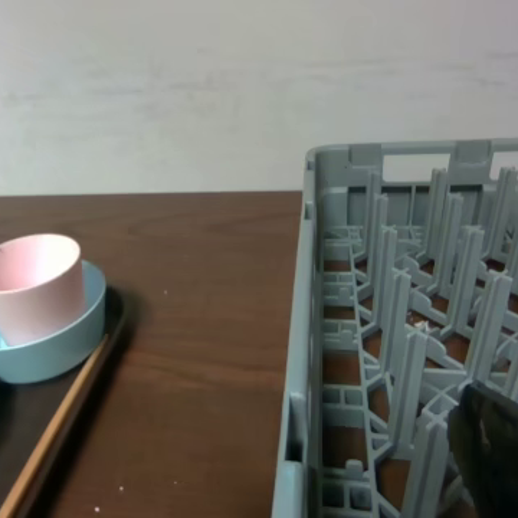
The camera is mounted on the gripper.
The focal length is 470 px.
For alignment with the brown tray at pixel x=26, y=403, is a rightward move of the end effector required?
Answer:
No.
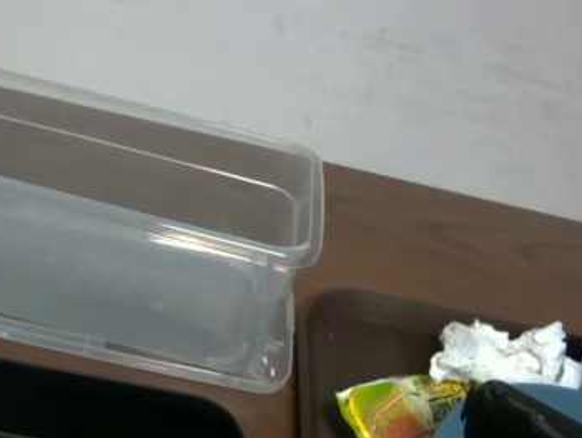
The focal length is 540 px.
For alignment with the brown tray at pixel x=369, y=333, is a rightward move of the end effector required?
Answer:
Yes.
